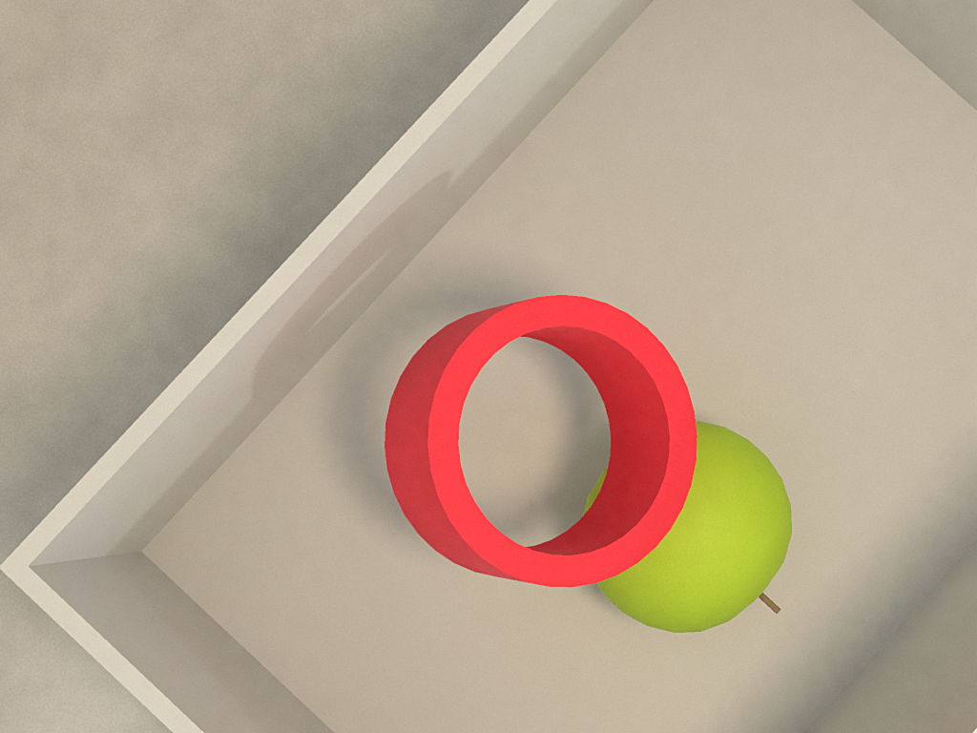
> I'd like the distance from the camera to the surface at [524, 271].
69.0 centimetres.
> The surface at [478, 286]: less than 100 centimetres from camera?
Yep.
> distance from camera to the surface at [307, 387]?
68.6 centimetres.
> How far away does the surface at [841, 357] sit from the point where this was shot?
68.7 centimetres.
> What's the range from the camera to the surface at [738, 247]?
69.1 centimetres.
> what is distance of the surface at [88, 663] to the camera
68.0 centimetres.
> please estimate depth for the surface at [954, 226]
69.1 centimetres.
